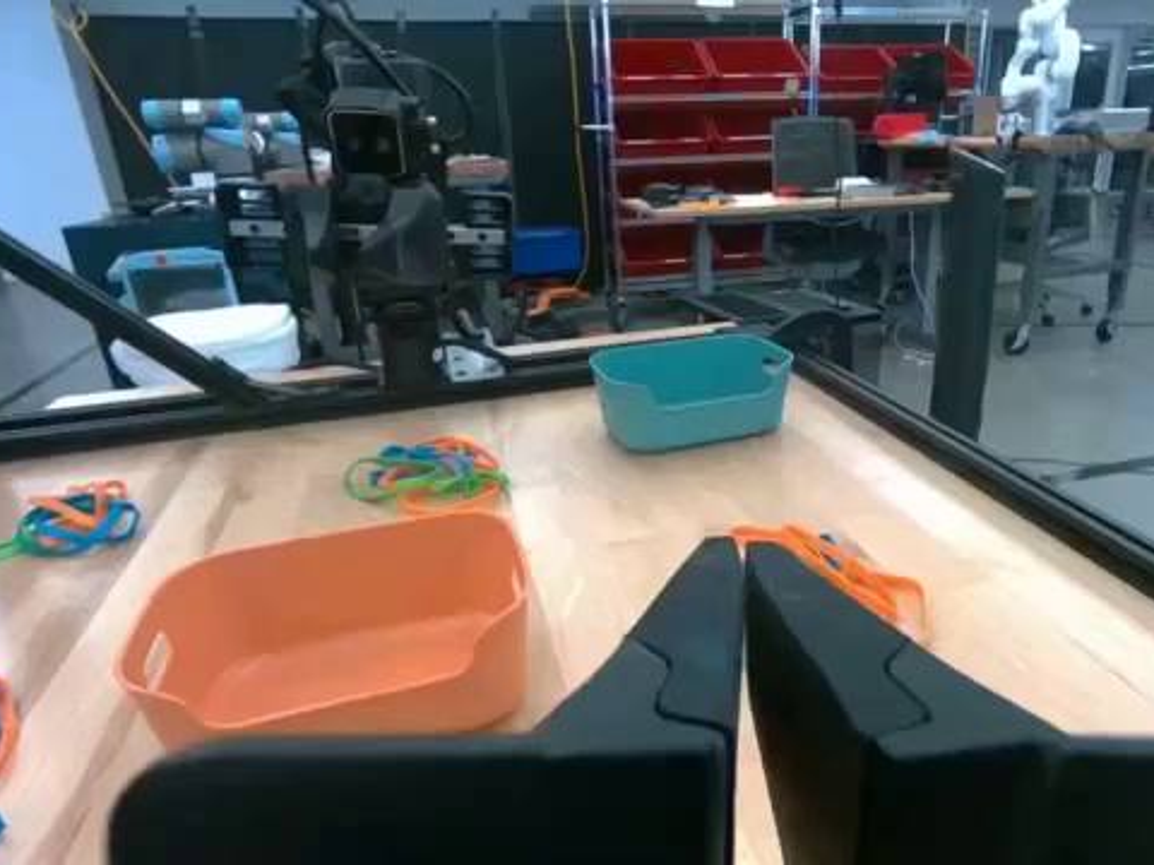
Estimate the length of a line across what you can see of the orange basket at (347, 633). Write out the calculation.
Real size ≈ 15.5 cm
Edge pixels: (129, 639), (525, 618)
Size in the image = √((525 − 129)² + (639 − 618)²) = 397 px
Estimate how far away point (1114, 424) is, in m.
2.750
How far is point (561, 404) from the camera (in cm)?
71.4
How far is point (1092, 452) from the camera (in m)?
2.540
